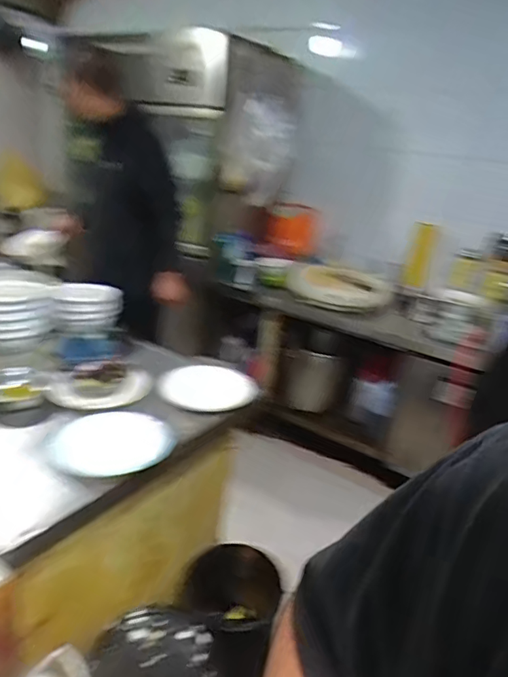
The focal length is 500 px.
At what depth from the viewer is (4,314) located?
58.95 inches

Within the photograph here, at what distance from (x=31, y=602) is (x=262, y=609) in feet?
2.416

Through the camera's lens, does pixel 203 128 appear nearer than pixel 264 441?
Yes

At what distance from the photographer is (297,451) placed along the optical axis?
104.63 inches

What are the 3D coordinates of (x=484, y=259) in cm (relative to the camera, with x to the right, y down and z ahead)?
(113.8, -38.9, 249.8)

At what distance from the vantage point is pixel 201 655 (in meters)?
1.247

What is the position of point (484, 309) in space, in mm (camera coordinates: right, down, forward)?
(1038, -131, 2282)

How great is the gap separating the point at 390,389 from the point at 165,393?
1.365 m

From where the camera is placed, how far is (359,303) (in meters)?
2.302

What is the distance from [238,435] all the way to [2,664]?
1566 mm

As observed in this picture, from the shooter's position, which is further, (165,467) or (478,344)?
(478,344)

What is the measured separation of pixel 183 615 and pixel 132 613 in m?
0.133

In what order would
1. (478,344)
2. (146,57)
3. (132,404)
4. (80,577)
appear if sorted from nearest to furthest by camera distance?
(80,577) → (132,404) → (478,344) → (146,57)

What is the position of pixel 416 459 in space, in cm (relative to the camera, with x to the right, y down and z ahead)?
(76.3, 57.2, 239.5)

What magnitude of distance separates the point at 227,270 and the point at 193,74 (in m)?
0.963

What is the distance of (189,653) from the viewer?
1245 mm

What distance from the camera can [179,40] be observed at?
7.466 feet

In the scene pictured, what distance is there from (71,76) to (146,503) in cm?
172.5

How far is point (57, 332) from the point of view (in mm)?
1601

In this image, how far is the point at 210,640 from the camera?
50.31 inches

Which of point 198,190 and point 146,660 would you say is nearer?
point 146,660

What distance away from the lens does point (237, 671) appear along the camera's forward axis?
4.184ft

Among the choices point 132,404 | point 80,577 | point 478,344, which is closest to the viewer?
point 80,577
